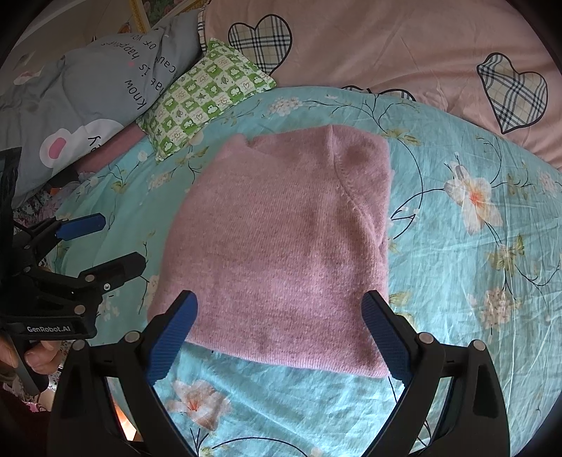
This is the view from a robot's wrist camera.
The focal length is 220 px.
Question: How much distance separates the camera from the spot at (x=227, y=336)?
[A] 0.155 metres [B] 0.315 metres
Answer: A

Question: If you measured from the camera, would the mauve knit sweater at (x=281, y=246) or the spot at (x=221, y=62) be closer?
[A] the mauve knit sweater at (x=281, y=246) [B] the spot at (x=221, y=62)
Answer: A

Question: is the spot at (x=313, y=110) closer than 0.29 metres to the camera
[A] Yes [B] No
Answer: B

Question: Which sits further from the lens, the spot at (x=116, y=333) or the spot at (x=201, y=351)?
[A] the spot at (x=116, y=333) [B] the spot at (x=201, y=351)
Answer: A

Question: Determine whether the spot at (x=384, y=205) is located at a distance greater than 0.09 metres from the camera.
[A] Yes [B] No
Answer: A

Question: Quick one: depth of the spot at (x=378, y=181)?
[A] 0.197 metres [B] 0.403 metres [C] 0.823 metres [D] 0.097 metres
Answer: A

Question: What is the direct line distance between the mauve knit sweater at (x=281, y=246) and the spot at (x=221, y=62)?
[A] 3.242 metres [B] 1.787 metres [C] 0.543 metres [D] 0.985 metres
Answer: C

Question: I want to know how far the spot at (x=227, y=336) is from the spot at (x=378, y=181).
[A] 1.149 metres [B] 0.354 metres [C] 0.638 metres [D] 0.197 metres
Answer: D

